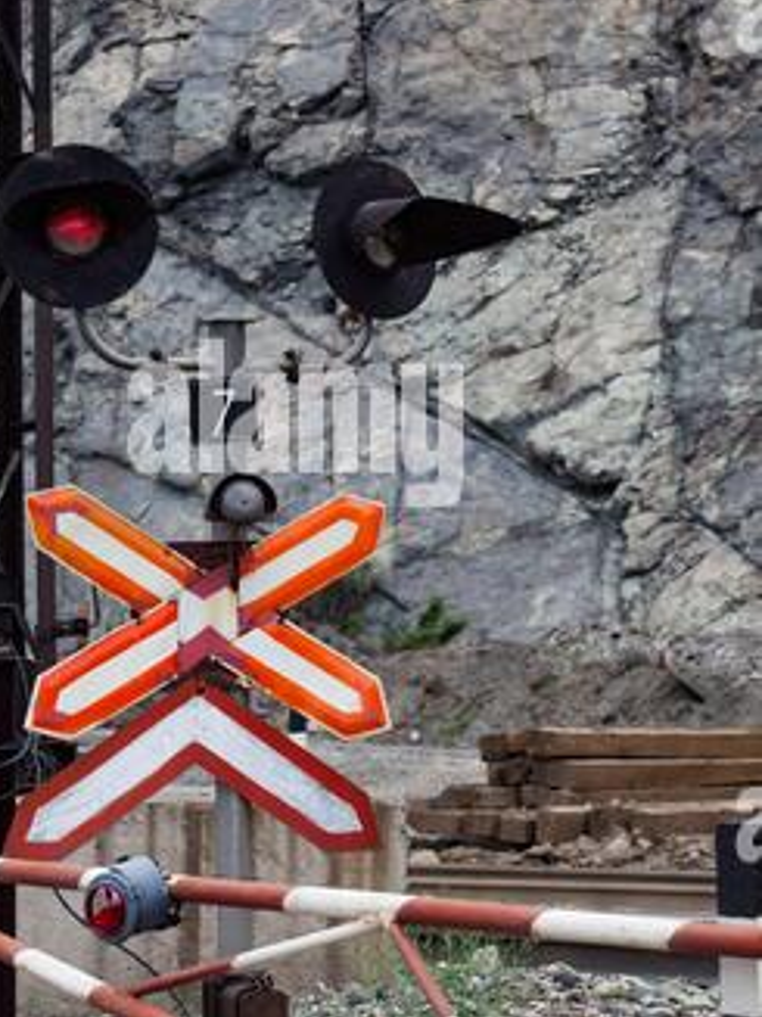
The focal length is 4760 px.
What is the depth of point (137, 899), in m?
10.229
